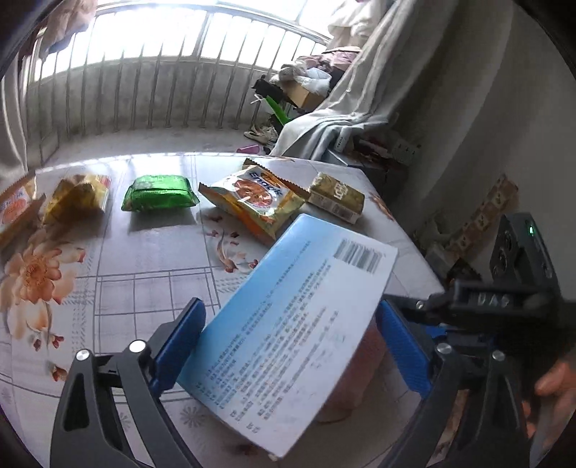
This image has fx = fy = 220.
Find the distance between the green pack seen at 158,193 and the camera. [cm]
Roughly 18.1 cm from the viewpoint.
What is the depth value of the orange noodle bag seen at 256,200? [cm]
Roughly 22.0 cm from the viewpoint.
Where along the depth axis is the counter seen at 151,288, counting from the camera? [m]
Roughly 0.142 m from the viewpoint.
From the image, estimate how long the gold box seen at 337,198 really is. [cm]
7.5 cm or so.
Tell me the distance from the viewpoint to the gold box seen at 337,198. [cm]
27.3 cm, roughly.
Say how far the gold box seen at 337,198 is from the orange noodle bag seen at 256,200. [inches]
approx 4.3 in
